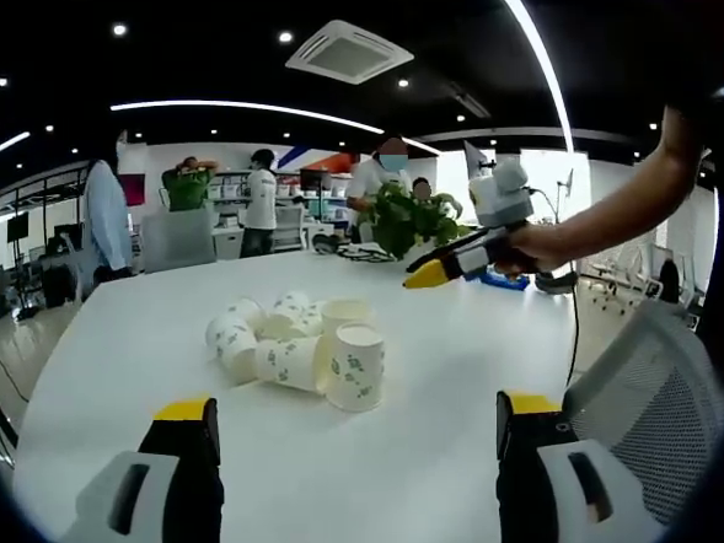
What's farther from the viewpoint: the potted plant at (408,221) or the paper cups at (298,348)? potted plant
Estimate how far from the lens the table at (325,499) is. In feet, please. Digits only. 0.5
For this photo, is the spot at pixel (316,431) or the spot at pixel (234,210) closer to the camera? spot at pixel (316,431)
